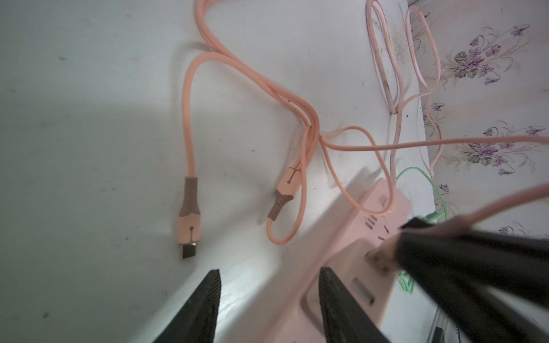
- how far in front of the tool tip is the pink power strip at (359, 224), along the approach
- about 0.072 m
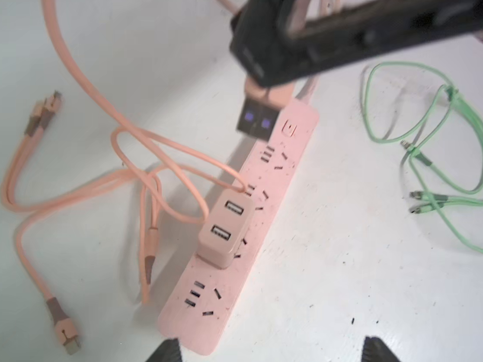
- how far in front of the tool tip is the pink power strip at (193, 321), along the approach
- about 0.079 m
